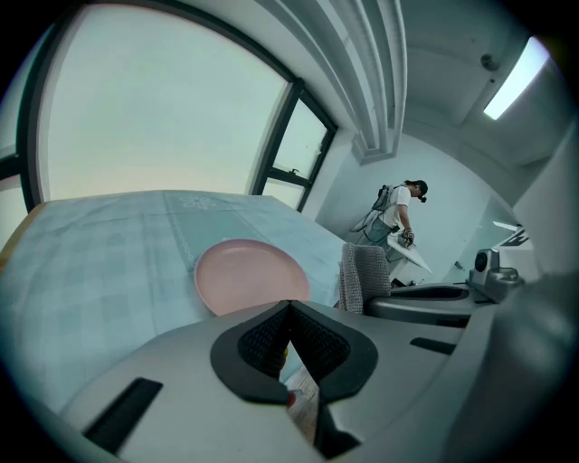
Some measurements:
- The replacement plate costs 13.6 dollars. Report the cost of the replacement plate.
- 13.6 dollars
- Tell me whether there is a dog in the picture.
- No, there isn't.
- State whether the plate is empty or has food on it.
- Empty
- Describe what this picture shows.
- A wide-angle view over a gripper's dark jaws shows a pink plate on a pale blue tablecloth beside large windows, with a person in a dark cap standing in the background.
- Along the camera's depth axis, how much farther is the plate at (252, 277) than the cloth at (365, 278)? No need to be exact. Spell it out.
- Twenty centimetres
